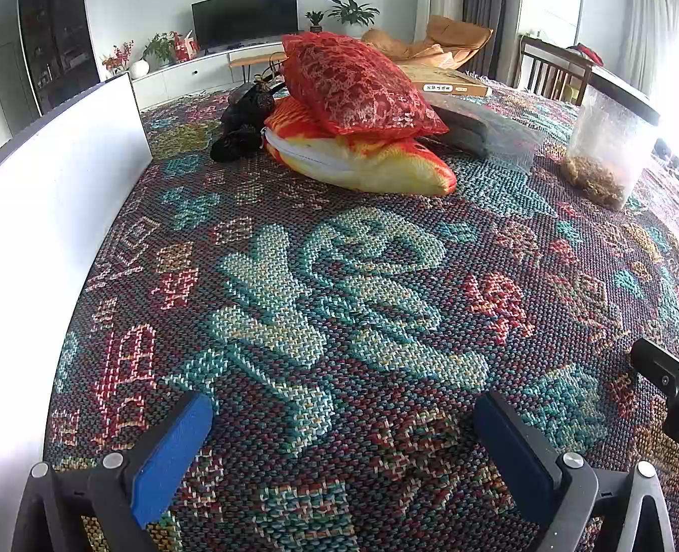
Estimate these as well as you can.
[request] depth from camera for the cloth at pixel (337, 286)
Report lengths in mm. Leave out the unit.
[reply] 145
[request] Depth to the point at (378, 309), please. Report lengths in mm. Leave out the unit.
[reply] 136
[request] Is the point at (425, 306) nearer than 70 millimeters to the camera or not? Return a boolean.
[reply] false
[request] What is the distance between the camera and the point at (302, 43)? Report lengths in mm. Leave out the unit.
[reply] 164
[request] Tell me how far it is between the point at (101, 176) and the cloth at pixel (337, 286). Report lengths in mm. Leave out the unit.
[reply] 192
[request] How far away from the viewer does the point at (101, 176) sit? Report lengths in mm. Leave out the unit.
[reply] 169
